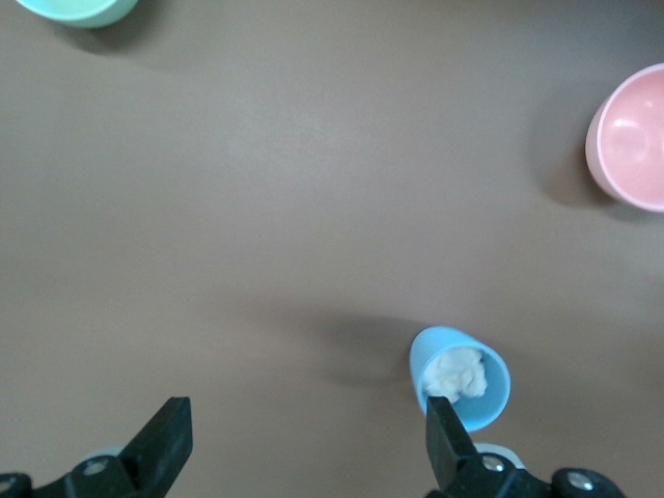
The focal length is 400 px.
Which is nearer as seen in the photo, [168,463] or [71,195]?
[168,463]

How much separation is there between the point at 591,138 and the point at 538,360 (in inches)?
9.31

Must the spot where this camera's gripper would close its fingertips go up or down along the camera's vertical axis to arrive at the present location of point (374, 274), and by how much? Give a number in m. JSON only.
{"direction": "up", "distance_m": 0.040}

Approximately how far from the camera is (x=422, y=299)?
0.434 meters

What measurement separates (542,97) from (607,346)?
278mm

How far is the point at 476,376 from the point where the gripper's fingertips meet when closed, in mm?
272

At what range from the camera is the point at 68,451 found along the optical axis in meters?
0.449

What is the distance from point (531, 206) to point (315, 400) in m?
0.313

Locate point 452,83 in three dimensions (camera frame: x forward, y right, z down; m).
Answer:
(0.417, 0.122, -0.177)

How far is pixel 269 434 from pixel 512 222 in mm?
352

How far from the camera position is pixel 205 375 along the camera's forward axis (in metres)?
0.441

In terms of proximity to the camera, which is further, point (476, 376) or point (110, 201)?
point (110, 201)

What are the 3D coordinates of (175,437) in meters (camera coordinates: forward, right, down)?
(0.136, -0.054, 0.063)

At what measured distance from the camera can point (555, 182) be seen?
0.423 m

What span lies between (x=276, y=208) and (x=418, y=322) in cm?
19.6

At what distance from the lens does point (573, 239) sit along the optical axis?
0.427 m

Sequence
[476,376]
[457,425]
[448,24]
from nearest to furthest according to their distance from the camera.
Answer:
[457,425], [476,376], [448,24]

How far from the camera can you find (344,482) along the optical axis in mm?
450

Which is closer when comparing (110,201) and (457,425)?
(457,425)

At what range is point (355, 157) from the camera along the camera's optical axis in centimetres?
42.3

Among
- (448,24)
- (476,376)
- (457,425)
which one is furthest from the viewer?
(448,24)

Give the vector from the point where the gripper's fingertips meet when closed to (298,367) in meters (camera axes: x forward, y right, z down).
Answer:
(0.276, -0.030, 0.063)

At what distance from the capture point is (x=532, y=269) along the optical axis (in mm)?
430

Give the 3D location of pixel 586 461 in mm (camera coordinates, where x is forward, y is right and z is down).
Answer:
(446, 281, 232)

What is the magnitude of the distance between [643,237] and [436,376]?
0.271 meters

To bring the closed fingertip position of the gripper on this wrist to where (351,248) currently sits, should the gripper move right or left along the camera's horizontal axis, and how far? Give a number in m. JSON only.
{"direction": "right", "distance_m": 0.027}

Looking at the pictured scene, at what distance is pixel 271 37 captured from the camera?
16.32 inches
